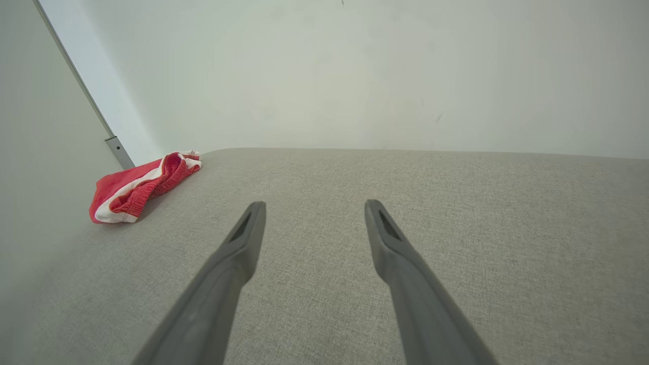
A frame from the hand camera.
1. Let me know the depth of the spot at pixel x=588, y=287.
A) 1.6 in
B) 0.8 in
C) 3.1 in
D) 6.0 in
D
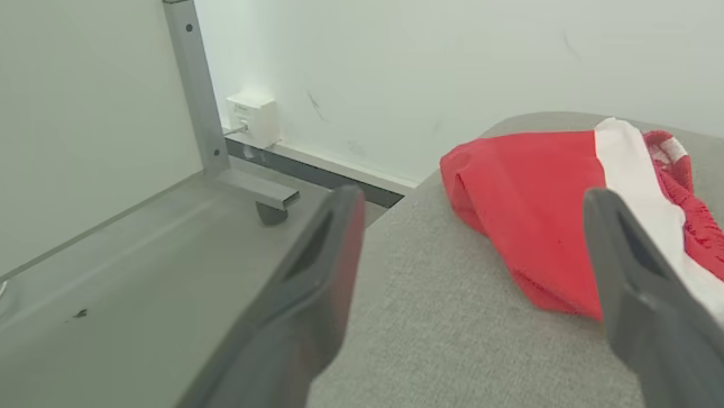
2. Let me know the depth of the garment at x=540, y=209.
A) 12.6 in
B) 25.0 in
A
